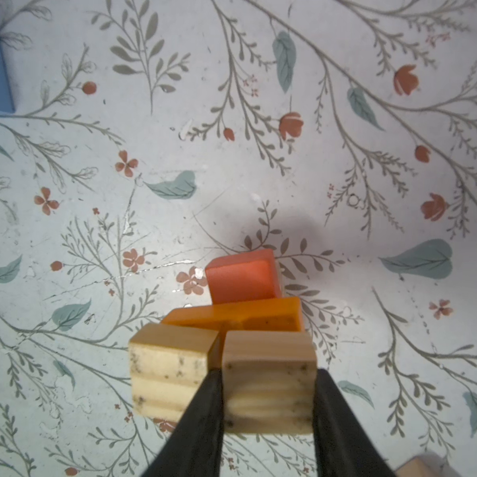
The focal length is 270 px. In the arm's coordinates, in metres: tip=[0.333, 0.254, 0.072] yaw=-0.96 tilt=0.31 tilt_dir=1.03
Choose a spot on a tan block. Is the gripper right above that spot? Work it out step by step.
Tan block: pixel (170, 368)
Spot straight below the gripper: (265, 384)
Error right in the image ≈ -0.033 m
Error up in the image ≈ 0.007 m
Image right, in the arm's axes = (cos(yaw), sin(yaw)) = (cos(-0.96), sin(-0.96)) = (0.574, -0.819)
Image up, in the arm's axes = (-sin(yaw), cos(yaw)) = (0.819, 0.574)
Move = error right × image right + error up × image up = -0.033 × (0.574, -0.819) + 0.007 × (0.819, 0.574) = (-0.013, 0.031) m
New position = tip + move = (0.333, 0.254) + (-0.013, 0.031) = (0.320, 0.285) m
Distance to move = √((-0.013)² + 0.031²) = 0.034 m
Lined up (within 0.02 m)? 0.034 ≥ 0.02, so no
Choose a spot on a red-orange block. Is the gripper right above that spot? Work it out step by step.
Red-orange block: pixel (244, 274)
Spot straight below the gripper: (265, 384)
Error right in the image ≈ -0.012 m
Error up in the image ≈ 0.029 m
Image right, in the arm's axes = (cos(yaw), sin(yaw)) = (cos(-0.96), sin(-0.96)) = (0.574, -0.819)
Image up, in the arm's axes = (-sin(yaw), cos(yaw)) = (0.819, 0.574)
Move = error right × image right + error up × image up = -0.012 × (0.574, -0.819) + 0.029 × (0.819, 0.574) = (0.017, 0.026) m
New position = tip + move = (0.333, 0.254) + (0.017, 0.026) = (0.350, 0.280) m
Distance to move = √(0.017² + 0.026²) = 0.031 m
Lined up (within 0.02 m)? 0.031 ≥ 0.02, so no
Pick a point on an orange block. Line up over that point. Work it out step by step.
Orange block: pixel (240, 316)
Spot straight below the gripper: (265, 384)
Error right in the image ≈ -0.012 m
Error up in the image ≈ 0.018 m
Image right, in the arm's axes = (cos(yaw), sin(yaw)) = (cos(-0.96), sin(-0.96)) = (0.574, -0.819)
Image up, in the arm's axes = (-sin(yaw), cos(yaw)) = (0.819, 0.574)
Move = error right × image right + error up × image up = -0.012 × (0.574, -0.819) + 0.018 × (0.819, 0.574) = (0.008, 0.020) m
New position = tip + move = (0.333, 0.254) + (0.008, 0.020) = (0.341, 0.274) m
Distance to move = √(0.008² + 0.020²) = 0.022 m
Lined up before moving (within 0.02 m)? 0.022 ≥ 0.02, so no
